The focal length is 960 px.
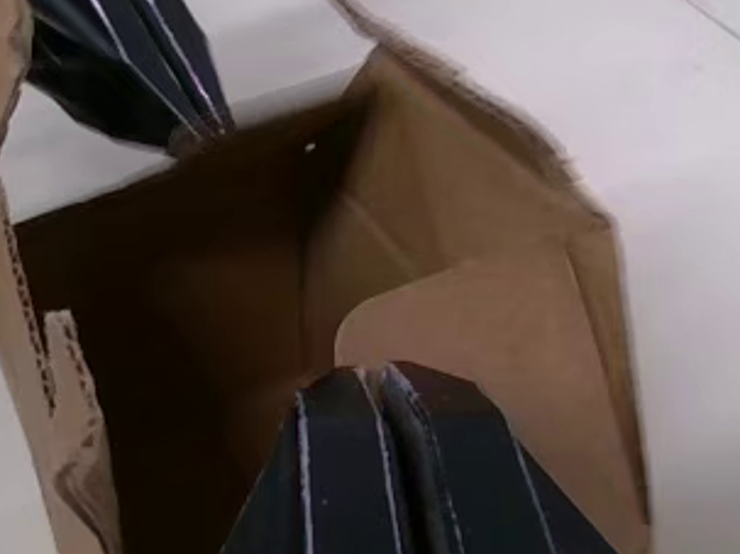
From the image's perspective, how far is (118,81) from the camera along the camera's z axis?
5.82 inches

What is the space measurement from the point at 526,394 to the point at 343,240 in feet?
0.20

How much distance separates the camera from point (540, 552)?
0.214 ft

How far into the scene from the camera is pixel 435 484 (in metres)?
0.07

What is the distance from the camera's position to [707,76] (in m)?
0.27

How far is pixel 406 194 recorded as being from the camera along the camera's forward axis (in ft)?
0.47

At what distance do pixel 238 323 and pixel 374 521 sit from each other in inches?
4.27

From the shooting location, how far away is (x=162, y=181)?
0.493 ft

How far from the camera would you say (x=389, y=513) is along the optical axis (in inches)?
2.63

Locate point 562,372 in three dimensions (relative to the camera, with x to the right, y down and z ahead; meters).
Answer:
(0.021, 0.011, 0.107)

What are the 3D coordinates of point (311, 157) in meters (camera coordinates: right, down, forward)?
(-0.009, -0.019, 0.156)

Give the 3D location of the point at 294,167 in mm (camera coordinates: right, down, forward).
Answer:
(-12, -17, 157)

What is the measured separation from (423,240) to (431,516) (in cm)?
7.7

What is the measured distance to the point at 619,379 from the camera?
107 millimetres

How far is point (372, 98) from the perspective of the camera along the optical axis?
146 millimetres
